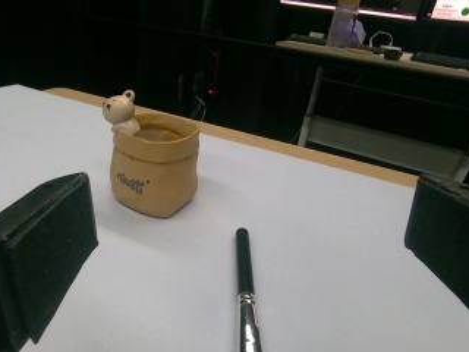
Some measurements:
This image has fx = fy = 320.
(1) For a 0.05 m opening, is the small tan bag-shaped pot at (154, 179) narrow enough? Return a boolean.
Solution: False
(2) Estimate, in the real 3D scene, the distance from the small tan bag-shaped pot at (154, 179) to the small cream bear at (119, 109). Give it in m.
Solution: About 0.065 m
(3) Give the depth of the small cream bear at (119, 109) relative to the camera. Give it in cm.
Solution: About 26.5 cm
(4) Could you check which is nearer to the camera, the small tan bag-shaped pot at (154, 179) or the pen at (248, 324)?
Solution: The pen
